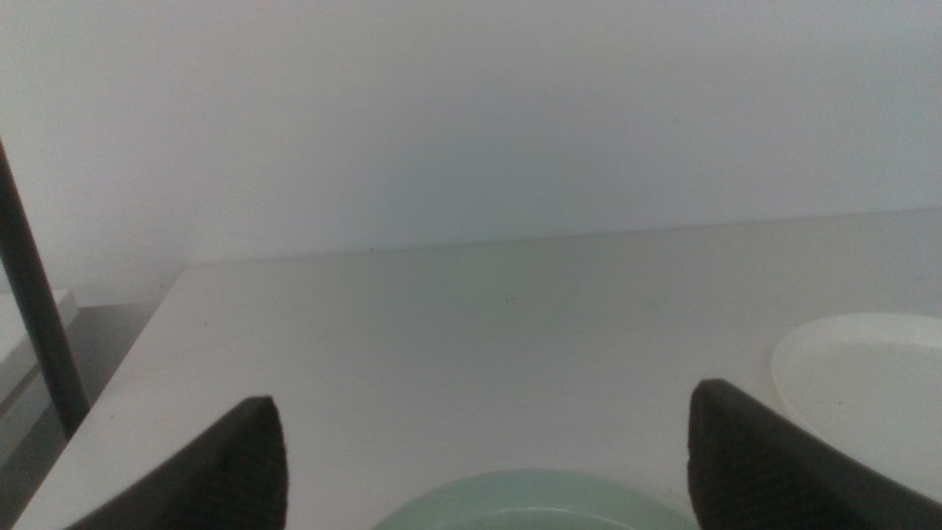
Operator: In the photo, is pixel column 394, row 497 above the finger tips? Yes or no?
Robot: No.
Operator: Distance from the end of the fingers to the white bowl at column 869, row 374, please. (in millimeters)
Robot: Approximately 411 mm.
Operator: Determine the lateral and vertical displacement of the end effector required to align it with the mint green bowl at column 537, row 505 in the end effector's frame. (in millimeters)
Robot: 31 mm to the right and 167 mm down.
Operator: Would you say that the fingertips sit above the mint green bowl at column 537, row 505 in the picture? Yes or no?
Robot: Yes.
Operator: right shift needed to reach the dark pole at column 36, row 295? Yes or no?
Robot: No.
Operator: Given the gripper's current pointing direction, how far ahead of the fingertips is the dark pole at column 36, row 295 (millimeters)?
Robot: Approximately 254 mm.
